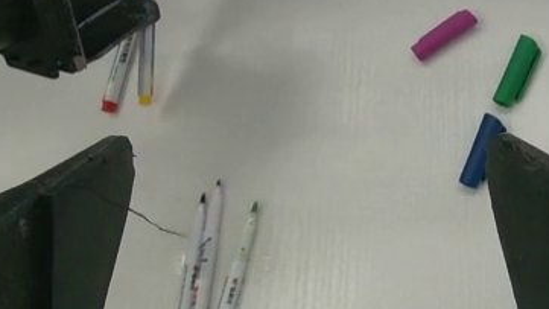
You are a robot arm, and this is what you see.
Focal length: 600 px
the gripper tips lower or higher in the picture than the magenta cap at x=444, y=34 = lower
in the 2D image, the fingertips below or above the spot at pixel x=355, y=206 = above
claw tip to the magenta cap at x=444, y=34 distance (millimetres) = 231
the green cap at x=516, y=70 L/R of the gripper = right
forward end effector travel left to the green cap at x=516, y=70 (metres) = 0.14
